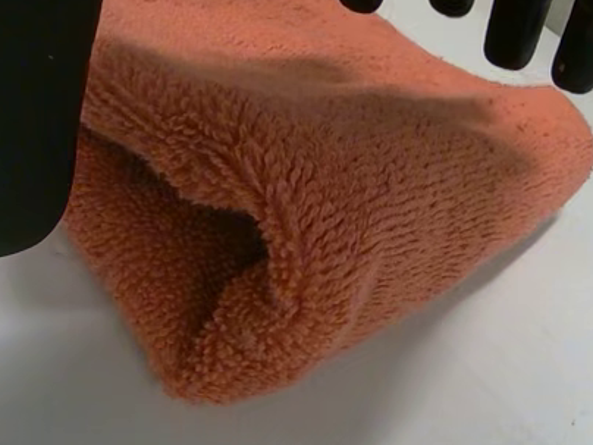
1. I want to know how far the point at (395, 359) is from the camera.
Roughly 14.7 centimeters
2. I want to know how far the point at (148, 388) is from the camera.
Roughly 12.0 centimeters
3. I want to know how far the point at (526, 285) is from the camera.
Roughly 19.8 centimeters
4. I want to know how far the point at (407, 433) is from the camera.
Roughly 13.4 centimeters
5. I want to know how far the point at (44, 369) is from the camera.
Roughly 11.5 centimeters
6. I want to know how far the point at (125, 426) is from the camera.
Roughly 11.2 centimeters
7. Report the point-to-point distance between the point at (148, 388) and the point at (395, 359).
Roughly 6.1 centimeters
